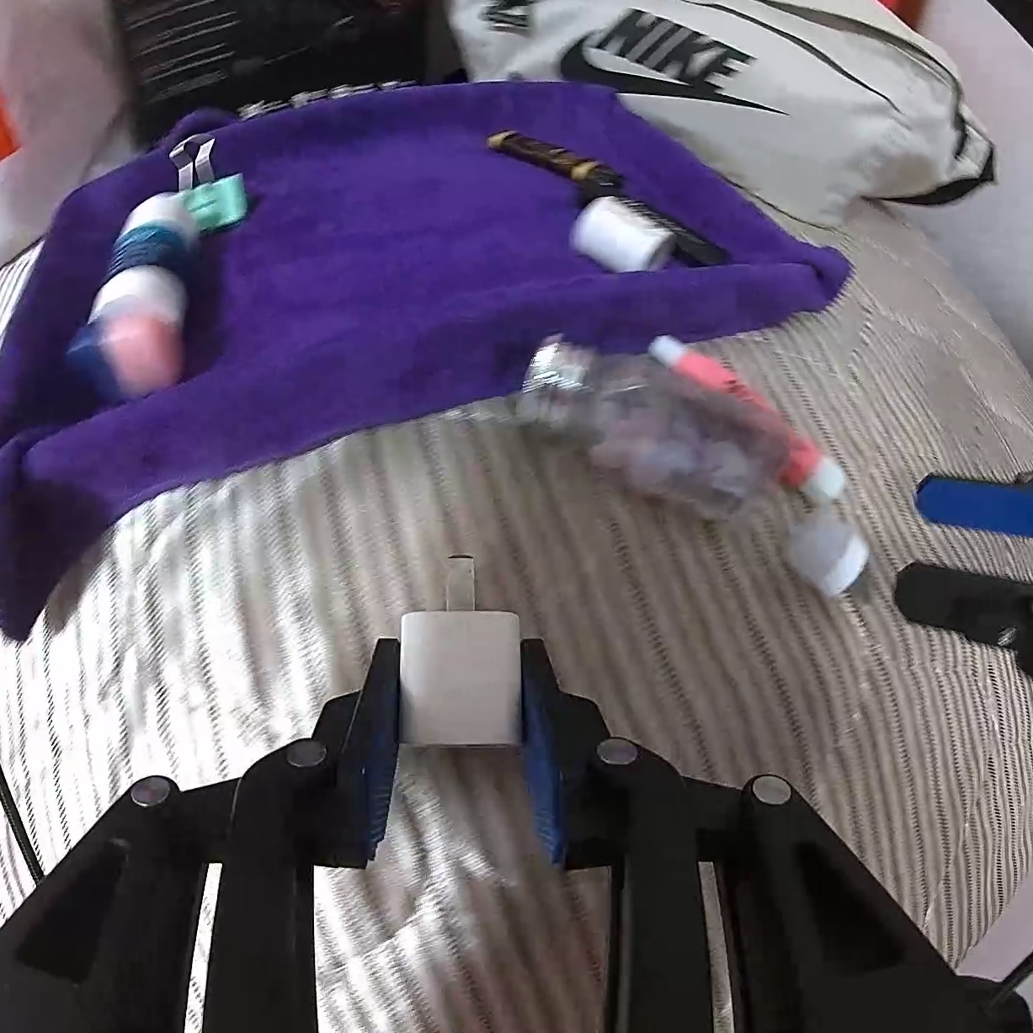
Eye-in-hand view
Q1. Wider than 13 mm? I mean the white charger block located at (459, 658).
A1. Yes.

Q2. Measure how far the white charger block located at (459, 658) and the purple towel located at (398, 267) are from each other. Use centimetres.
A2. I get 16.2 cm.

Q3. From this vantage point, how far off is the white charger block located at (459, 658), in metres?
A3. Estimated at 0.104 m.

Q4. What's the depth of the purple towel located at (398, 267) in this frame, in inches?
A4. It's 7.6 in away.

